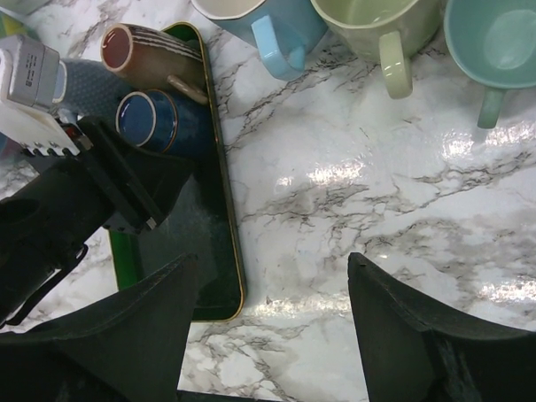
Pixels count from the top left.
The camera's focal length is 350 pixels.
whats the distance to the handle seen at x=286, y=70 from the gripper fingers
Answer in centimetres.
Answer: 15.5 cm in a straight line.
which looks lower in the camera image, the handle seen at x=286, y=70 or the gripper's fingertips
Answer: In the camera image, the gripper's fingertips appear lower than the handle seen at x=286, y=70.
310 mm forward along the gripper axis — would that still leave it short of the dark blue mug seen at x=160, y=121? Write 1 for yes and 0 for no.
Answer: 0
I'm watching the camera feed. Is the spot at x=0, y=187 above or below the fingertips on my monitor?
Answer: In the image, the spot at x=0, y=187 is above the fingertips.
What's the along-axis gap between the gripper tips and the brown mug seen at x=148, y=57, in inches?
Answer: That'd be 9.0 in.
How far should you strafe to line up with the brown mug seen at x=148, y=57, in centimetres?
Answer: Best guess: 11.6 cm left.
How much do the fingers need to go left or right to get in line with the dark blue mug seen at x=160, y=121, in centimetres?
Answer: Looks like 10.3 cm left.
